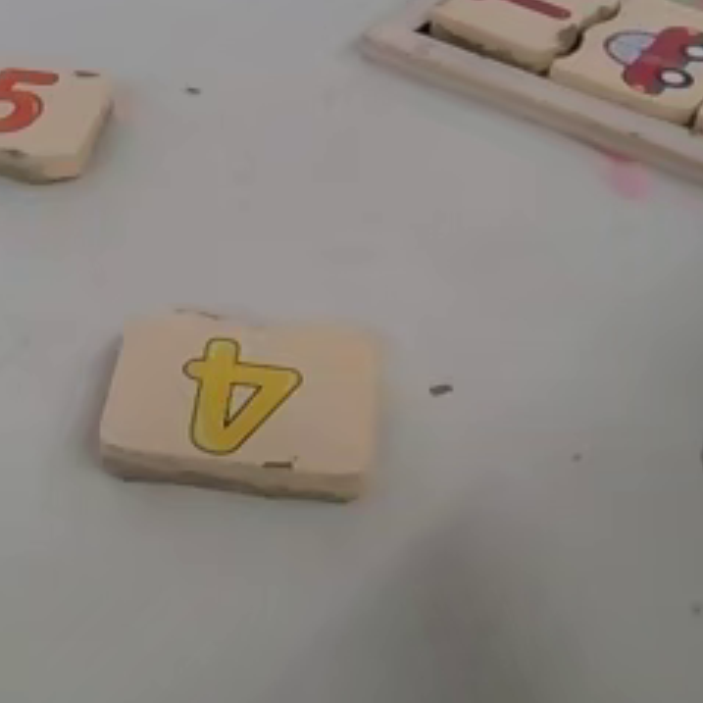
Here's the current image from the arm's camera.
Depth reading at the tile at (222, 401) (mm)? approx. 150 millimeters
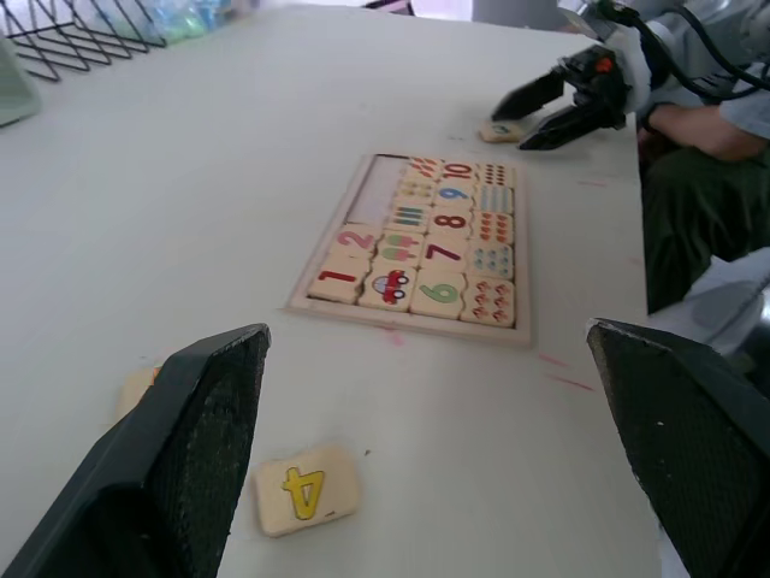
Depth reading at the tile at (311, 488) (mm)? approx. 175 millimeters
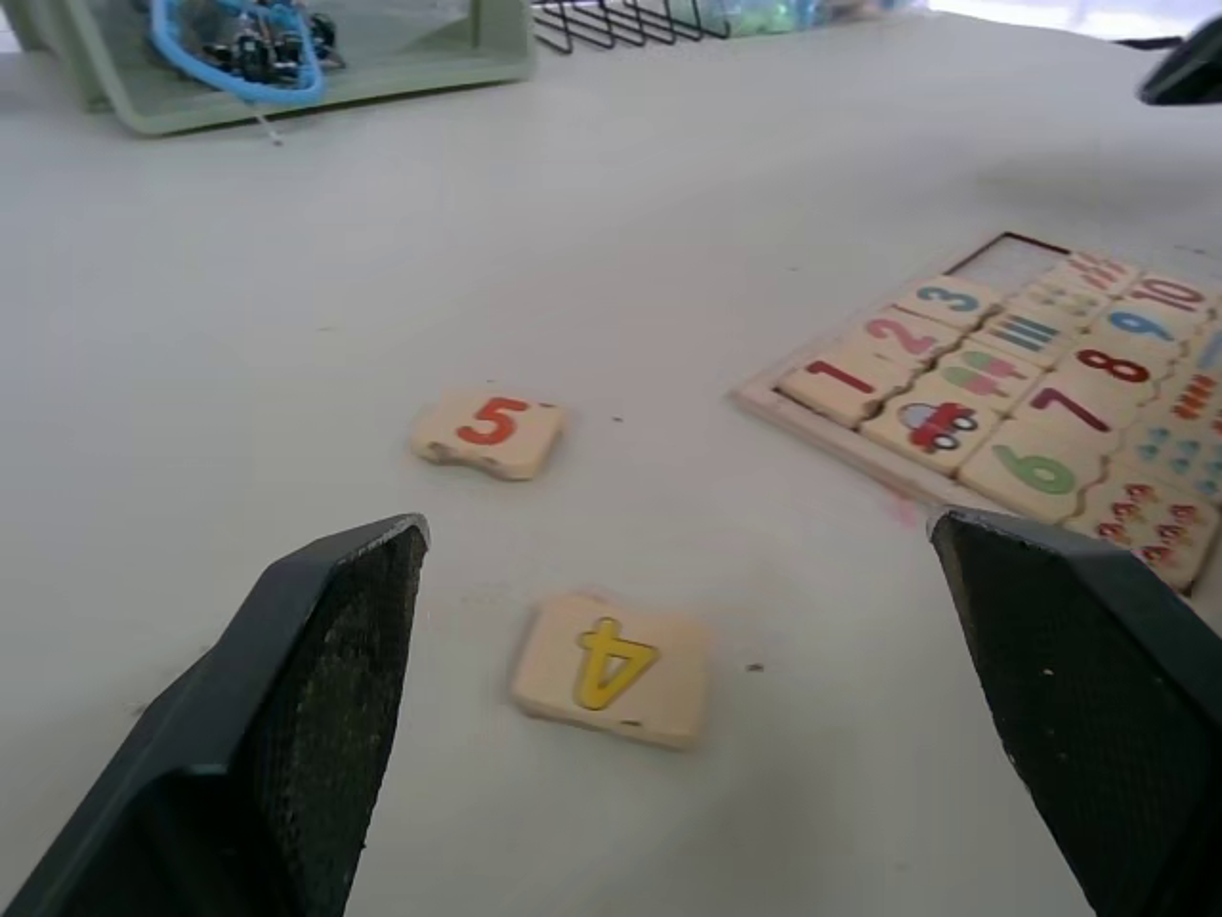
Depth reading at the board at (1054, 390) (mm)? approx. 225 millimeters
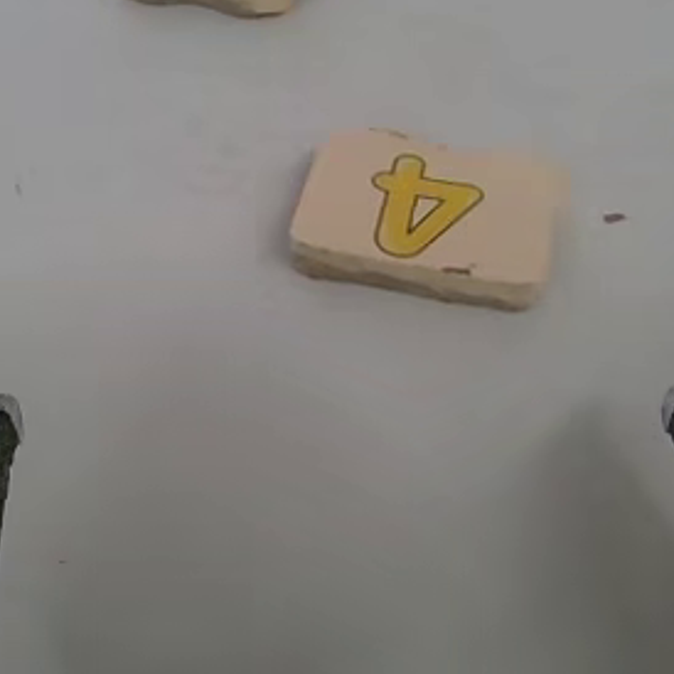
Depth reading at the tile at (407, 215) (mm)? approx. 133 millimeters
